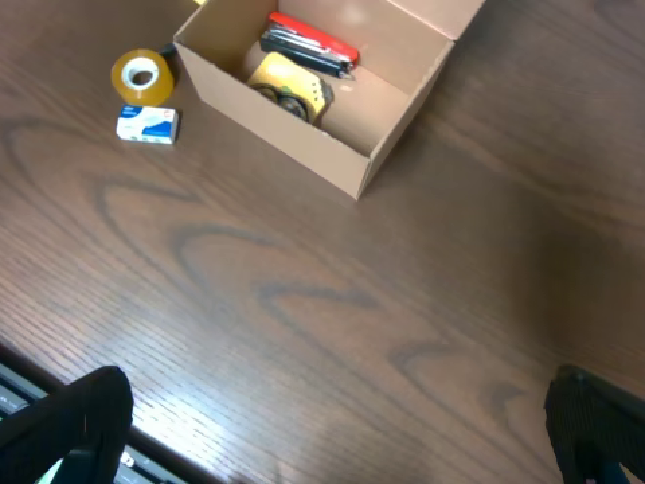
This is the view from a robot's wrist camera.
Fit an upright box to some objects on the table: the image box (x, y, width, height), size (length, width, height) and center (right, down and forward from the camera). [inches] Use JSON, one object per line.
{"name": "yellow tape roll", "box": [112, 50, 61, 56], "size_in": [2.2, 2.2, 0.8], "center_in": [-7.1, -6.4, 17.2]}

